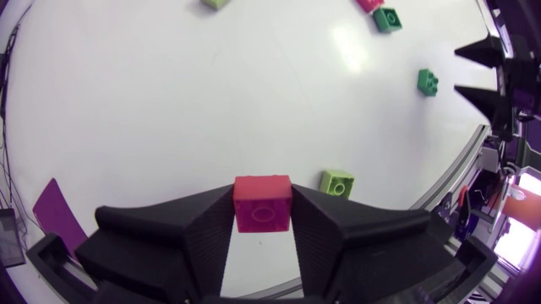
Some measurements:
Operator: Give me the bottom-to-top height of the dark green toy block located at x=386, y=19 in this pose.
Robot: It's 0.022 m tall.
